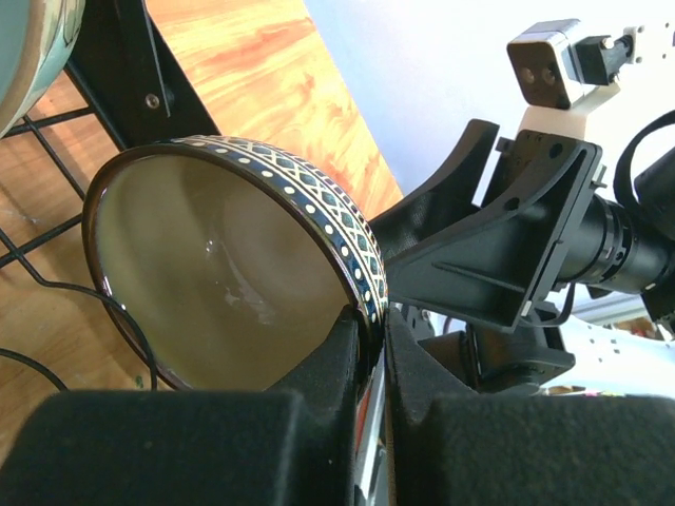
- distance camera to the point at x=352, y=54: 0.60 metres
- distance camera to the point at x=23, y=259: 0.18 metres
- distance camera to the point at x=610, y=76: 0.22 metres
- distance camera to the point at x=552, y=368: 0.37 metres
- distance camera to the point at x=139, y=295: 0.17 metres
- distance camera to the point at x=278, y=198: 0.12 metres
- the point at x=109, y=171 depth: 0.14 metres
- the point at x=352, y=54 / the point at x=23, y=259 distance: 0.52 metres
